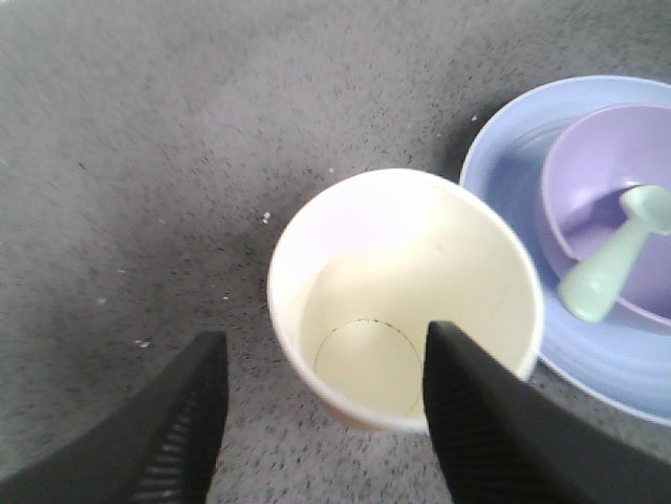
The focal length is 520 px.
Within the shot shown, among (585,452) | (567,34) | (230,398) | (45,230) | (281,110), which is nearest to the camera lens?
(585,452)

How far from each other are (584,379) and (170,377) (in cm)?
23.7

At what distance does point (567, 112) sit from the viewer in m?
0.352

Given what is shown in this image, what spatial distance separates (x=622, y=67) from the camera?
399mm

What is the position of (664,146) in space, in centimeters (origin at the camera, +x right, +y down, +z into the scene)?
(20.1, -4.9, 30.5)

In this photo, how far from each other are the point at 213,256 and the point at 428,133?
0.563 ft

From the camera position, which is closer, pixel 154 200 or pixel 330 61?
pixel 154 200

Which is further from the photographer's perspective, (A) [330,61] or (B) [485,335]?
(A) [330,61]

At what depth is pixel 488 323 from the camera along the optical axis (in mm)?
183

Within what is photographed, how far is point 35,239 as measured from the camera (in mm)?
326

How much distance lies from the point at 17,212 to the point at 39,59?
13.7cm

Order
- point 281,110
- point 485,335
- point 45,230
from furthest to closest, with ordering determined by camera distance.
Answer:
1. point 281,110
2. point 45,230
3. point 485,335

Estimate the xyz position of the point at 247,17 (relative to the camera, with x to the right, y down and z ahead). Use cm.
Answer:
(-6.0, -17.4, 42.5)

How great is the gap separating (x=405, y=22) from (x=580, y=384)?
30.2 cm

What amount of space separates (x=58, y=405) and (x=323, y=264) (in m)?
0.176

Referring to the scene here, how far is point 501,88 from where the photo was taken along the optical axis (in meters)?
0.386

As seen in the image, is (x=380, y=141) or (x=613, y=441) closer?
(x=613, y=441)

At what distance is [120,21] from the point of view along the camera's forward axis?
0.421 metres

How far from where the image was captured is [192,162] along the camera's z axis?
0.355 metres

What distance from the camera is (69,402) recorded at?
0.918 ft

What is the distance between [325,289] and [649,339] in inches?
7.51

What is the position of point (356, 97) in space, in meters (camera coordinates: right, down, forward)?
(0.026, -0.098, 0.383)

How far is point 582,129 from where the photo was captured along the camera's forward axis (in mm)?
294
